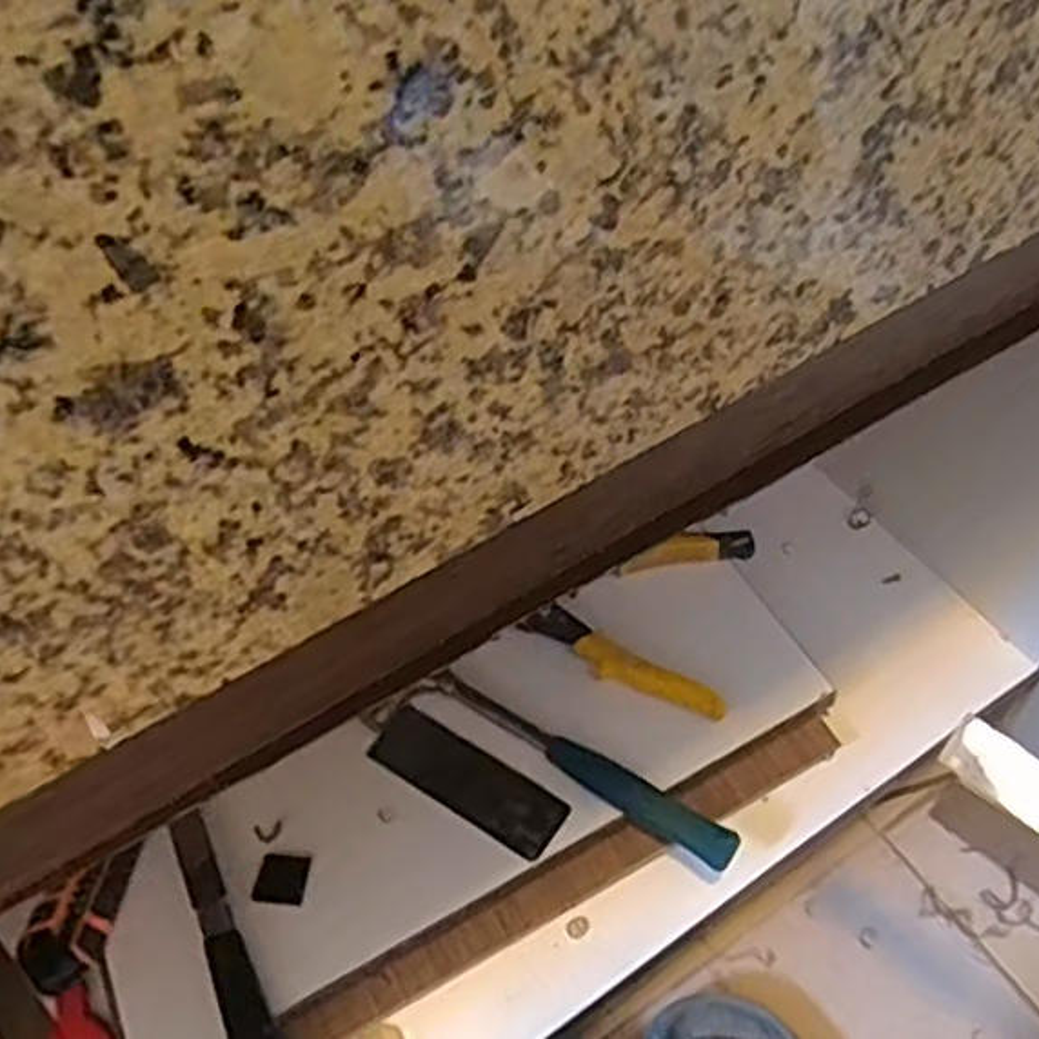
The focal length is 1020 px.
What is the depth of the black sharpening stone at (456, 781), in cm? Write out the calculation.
Opposite edges: (378, 724), (554, 838)
Physical size: about 13.2 cm
Size in pixels = sqrt((554 - 378)^2 + (838 - 724)^2) = 210 px
Depth = focal length * physical size / size in pixels = 1020 * 13.2 / 210 = 64.1 cm
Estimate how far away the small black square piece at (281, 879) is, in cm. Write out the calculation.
Opposite edges: (254, 880), (308, 880)
Physical size: about 3.3 cm
Size in pixels = 308 - 254 = 54 px
Depth = focal length * physical size / size in pixels = 1020 * 3.3 / 54 = 62.3 cm
